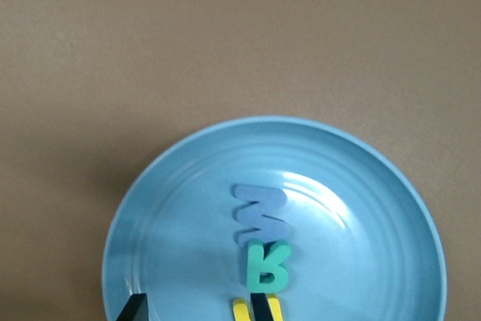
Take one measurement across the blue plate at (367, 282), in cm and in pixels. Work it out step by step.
Physical span ≈ 19.2 cm
Edge pixels: (104, 261), (440, 243)
Span in the image = √((440 − 104)² + (261 − 243)²) = 336 px
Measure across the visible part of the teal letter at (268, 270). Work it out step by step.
Physical span ≈ 2.7 cm
Edge pixels: (267, 293), (269, 250)
Span in the image = √((269 − 267)² + (293 − 250)²) = 43 px
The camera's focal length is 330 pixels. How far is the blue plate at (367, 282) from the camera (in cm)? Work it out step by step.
Depth = focal length × physical span / span in the image = 330 × 19.2 / 336 = 18.9 cm
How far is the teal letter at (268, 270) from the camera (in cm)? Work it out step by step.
Depth = focal length × physical span / span in the image = 330 × 2.7 / 43 = 20.7 cm
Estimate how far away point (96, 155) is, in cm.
21.9
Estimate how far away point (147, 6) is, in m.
0.21
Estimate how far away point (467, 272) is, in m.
0.20
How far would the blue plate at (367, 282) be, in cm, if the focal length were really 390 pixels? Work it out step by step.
Depth = focal length × physical span / span in the image = 390 × 19.2 / 336 = 22.3 cm
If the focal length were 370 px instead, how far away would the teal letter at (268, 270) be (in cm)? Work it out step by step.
Depth = focal length × physical span / span in the image = 370 × 2.7 / 43 = 23.2 cm
